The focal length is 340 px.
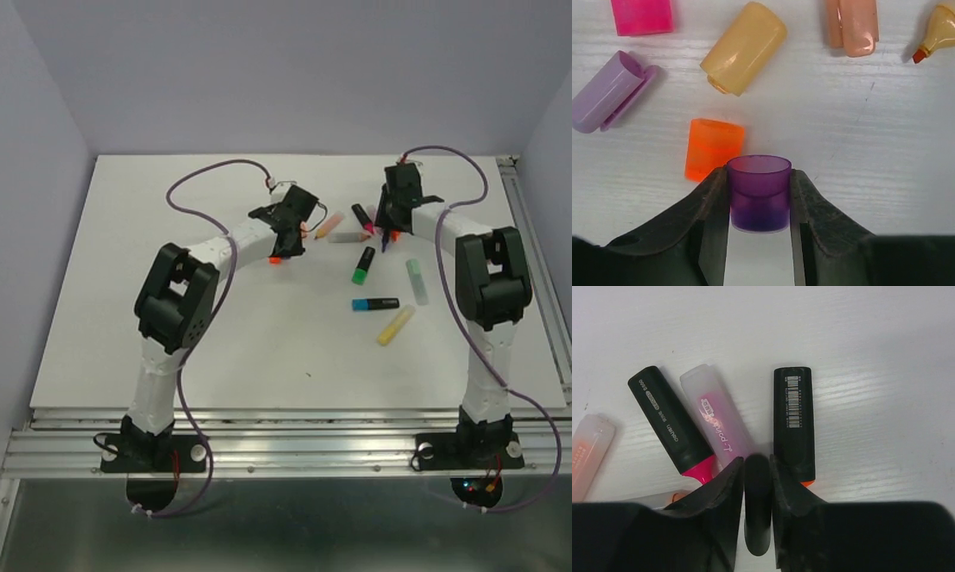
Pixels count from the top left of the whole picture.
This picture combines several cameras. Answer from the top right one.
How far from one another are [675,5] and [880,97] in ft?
0.37

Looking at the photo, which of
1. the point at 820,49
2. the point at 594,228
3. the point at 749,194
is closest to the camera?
the point at 749,194

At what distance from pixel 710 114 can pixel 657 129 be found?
0.096ft

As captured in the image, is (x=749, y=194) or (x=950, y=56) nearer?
(x=749, y=194)

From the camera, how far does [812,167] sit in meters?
0.18

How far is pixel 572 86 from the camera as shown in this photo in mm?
173

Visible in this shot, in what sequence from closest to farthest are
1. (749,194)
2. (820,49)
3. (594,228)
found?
(749,194)
(820,49)
(594,228)

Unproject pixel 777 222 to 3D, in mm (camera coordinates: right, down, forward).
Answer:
(6, 35, 150)

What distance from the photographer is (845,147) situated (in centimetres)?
18.1

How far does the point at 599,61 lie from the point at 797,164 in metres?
0.11

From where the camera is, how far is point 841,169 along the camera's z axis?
0.18m

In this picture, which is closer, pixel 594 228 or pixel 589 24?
pixel 589 24

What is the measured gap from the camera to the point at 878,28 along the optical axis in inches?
6.54

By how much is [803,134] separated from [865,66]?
0.154 feet

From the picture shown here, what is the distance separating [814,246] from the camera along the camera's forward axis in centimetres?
7.6

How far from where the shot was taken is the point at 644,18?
0.15m

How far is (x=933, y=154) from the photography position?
0.18 meters

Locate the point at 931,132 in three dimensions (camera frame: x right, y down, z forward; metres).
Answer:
(0.091, -0.006, 0.179)

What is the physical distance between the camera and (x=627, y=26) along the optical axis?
15.5 cm

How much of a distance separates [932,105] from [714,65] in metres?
0.12

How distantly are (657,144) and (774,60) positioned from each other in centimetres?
7.5

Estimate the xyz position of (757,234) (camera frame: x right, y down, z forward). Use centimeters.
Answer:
(-0.3, 5.2, 19.3)
